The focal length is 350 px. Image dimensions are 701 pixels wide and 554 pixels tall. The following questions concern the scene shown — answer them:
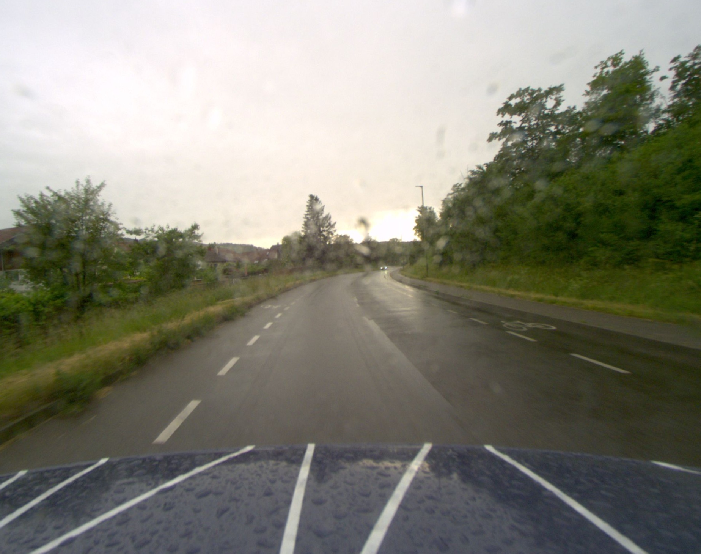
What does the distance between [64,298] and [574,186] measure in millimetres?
22121

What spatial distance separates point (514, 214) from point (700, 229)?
10839 millimetres

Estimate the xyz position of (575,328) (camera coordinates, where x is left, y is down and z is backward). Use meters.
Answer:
(-4.90, 1.13, -8.31)

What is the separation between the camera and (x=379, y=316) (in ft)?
37.3

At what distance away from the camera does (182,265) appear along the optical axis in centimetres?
1543

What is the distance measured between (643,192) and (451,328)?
861 centimetres

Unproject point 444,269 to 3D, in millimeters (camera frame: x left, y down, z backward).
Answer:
(-6961, -566, -27635)

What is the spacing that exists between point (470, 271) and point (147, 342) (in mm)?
20956

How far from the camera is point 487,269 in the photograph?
2176 centimetres

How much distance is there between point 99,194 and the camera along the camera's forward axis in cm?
1357

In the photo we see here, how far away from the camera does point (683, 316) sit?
881 centimetres

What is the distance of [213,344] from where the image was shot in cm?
762

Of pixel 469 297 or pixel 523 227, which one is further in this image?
pixel 523 227

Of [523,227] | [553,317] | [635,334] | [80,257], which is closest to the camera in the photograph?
[635,334]

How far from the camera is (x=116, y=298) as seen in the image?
13302mm

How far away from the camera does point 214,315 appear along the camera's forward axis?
396 inches

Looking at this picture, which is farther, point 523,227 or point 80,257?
point 523,227

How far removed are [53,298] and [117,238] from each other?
395cm

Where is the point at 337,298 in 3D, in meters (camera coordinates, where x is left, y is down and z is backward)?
(0.82, 1.10, -17.51)

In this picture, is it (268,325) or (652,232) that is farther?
(652,232)

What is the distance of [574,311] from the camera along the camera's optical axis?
10.5 m

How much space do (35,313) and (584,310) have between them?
17226mm

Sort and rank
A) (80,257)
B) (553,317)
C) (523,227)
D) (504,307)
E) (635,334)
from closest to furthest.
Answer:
(635,334), (553,317), (504,307), (80,257), (523,227)
